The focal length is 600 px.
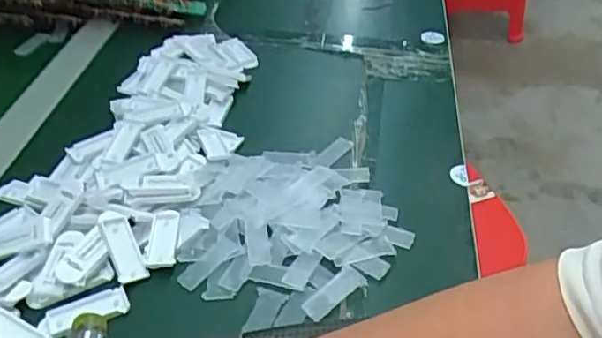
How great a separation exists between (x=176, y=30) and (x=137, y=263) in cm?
33.8

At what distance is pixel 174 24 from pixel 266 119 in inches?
6.55

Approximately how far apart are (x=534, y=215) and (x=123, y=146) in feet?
4.282

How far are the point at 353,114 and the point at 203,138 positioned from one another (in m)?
0.162

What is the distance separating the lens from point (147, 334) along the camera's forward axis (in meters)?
0.404

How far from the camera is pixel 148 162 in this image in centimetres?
49.4

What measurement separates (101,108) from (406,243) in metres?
0.309

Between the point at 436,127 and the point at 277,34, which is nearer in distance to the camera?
the point at 436,127

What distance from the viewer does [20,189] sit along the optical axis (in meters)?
0.493

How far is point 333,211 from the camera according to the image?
47.9 cm

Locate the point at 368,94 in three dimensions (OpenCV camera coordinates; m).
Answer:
(0.070, -0.076, 0.617)

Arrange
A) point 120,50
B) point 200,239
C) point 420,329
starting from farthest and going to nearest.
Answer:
point 120,50 → point 200,239 → point 420,329

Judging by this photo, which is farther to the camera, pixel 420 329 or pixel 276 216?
pixel 276 216

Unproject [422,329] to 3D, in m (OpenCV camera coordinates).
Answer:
(0.062, 0.082, 0.307)

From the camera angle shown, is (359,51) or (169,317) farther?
(359,51)

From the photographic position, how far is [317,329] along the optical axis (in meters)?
0.378

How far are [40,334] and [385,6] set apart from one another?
0.589 meters

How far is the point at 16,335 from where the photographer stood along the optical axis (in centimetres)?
38.6

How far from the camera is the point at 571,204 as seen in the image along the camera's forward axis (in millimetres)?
1615

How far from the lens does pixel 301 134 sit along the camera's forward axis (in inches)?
24.57

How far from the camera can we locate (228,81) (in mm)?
610

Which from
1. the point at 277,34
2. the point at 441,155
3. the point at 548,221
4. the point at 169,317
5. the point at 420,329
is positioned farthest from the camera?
the point at 548,221

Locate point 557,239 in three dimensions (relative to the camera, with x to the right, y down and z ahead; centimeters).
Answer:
(65.6, 18.1, 152.7)
